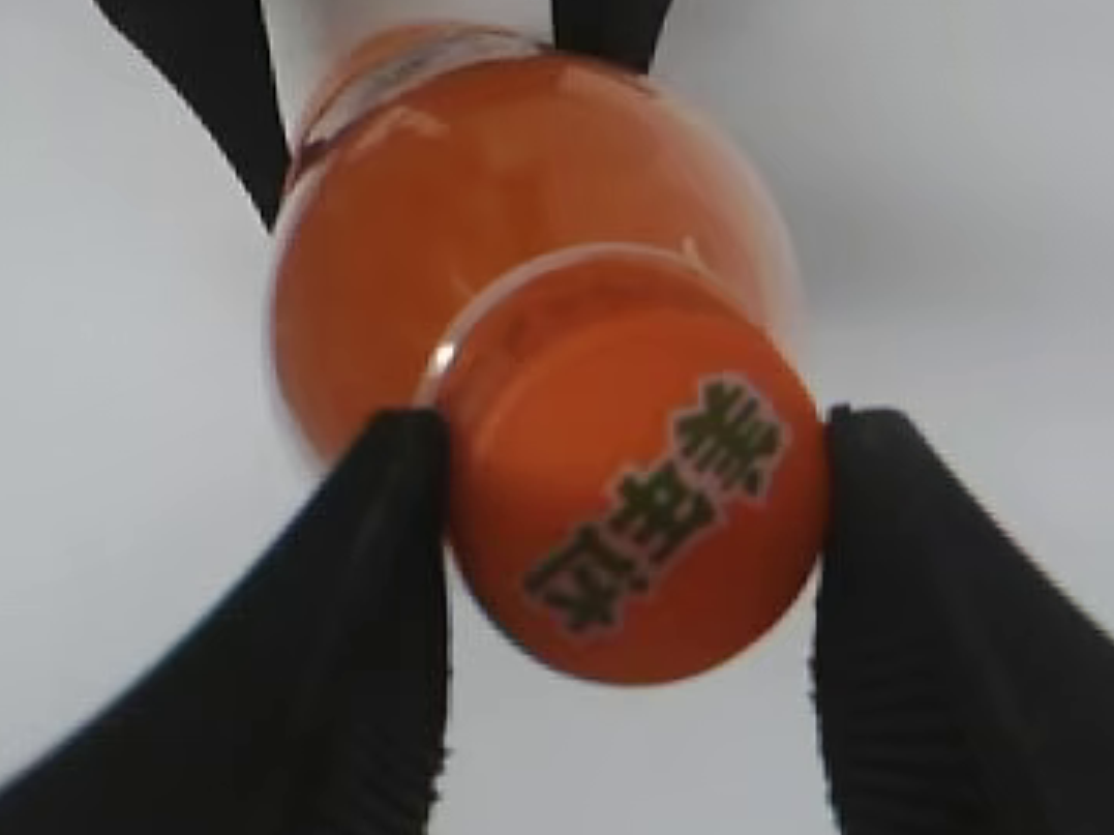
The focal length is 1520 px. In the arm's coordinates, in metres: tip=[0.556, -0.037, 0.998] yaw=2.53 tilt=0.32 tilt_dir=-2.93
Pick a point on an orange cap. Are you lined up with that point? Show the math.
Orange cap: pixel (637, 491)
Going straight down, the gripper lands at: (641, 536)
Offset right in the picture ≈ -0.001 m
Offset up in the picture ≈ 0.005 m
Picture right, in the arm's axes = (cos(yaw), sin(yaw)) = (cos(2.53), sin(2.53)) = (-0.819, 0.574)
Picture up, in the arm's axes = (-sin(yaw), cos(yaw)) = (-0.574, -0.819)
Move = offset right × picture right + offset up × picture up = -0.001 × (-0.819, 0.574) + 0.005 × (-0.574, -0.819) = (-0.002, -0.005) m
Goal = tip + move = (0.556, -0.037) + (-0.002, -0.005) = (0.554, -0.042) m
Length of the move = √((-0.002)² + (-0.005)²) = 0.005 m
Lined up (within 0.02 m)? 0.005 < 0.02, so yes
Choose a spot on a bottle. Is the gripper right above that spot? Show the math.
Bottle: pixel (529, 249)
Going straight down, the gripper lands at: (641, 536)
Offset right in the picture ≈ -0.003 m
Offset up in the picture ≈ 0.017 m
Picture right, in the arm's axes = (cos(yaw), sin(yaw)) = (cos(2.53), sin(2.53)) = (-0.819, 0.574)
Picture up, in the arm's axes = (-sin(yaw), cos(yaw)) = (-0.574, -0.819)
Move = offset right × picture right + offset up × picture up = -0.003 × (-0.819, 0.574) + 0.017 × (-0.574, -0.819) = (-0.007, -0.016) m
Goal = tip + move = (0.556, -0.037) + (-0.007, -0.016) = (0.549, -0.053) m
Length of the move = √((-0.007)² + (-0.016)²) = 0.017 m
Lined up (within 0.02 m)? 0.017 < 0.02, so yes
